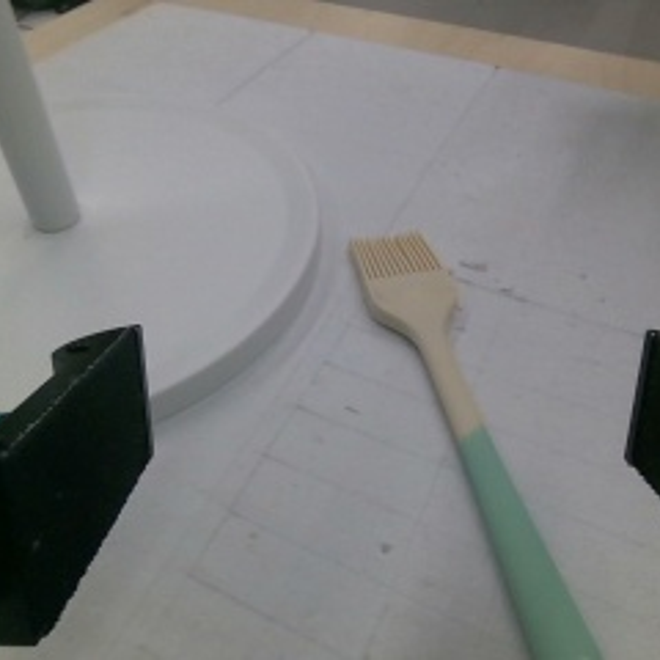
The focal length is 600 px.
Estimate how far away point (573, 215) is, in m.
0.26
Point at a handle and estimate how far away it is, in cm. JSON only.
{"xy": [510, 526], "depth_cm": 15.8}
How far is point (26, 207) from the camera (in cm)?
22.9
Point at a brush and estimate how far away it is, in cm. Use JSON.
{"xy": [408, 287], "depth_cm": 22.0}
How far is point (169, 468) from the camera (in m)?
0.17
